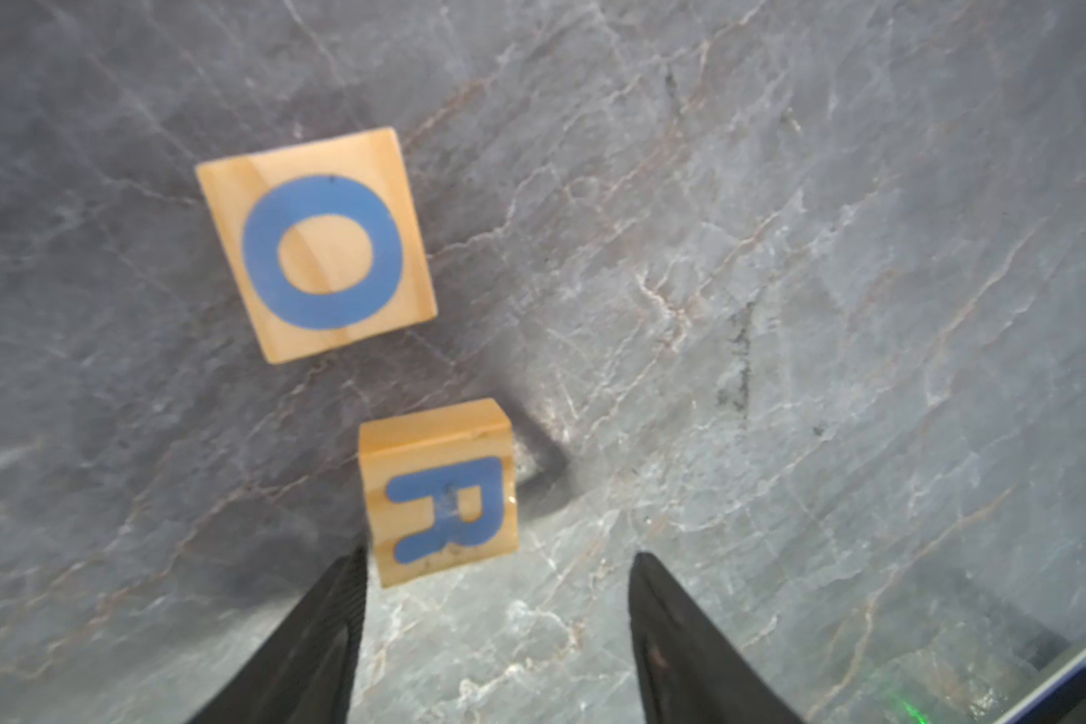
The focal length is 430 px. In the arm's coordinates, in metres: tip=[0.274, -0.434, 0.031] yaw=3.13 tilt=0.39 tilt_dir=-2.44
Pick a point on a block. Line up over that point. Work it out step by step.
Block: pixel (314, 217)
Where the gripper would land: (470, 547)
Offset right in the image ≈ -0.029 m
Offset up in the image ≈ 0.073 m
Image right, in the arm's axes = (cos(yaw), sin(yaw)) = (cos(3.13), sin(3.13)) = (-1.000, 0.012)
Image up, in the arm's axes = (-sin(yaw), cos(yaw)) = (-0.012, -1.000)
Move = offset right × image right + offset up × image up = -0.029 × (-1.000, 0.012) + 0.073 × (-0.012, -1.000) = (0.028, -0.073) m
New position = tip + move = (0.274, -0.434) + (0.028, -0.073) = (0.302, -0.507) m
Distance to move = √(0.028² + (-0.073)²) = 0.078 m
Lined up before moving (within 0.02 m)? 0.078 ≥ 0.02, so no
